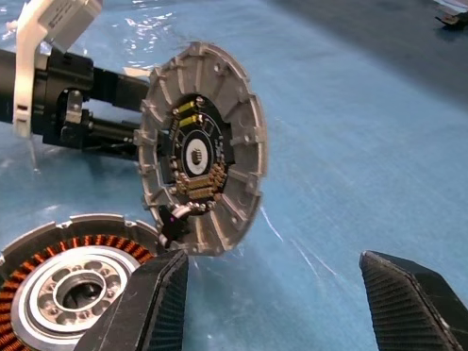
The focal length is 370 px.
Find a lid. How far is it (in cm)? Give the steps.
Position in the image: (202, 134)
Opposite edges: (202, 42), (202, 254)
Apparent span = 254 − 42 = 212 px
Real span ≈ 8.8 cm
Distance = focal length × real span ÷ apparent span = 370 × 8.8 ÷ 212 = 15.4 cm
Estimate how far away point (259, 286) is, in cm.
21.2
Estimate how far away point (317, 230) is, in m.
0.244
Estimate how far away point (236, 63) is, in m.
0.141
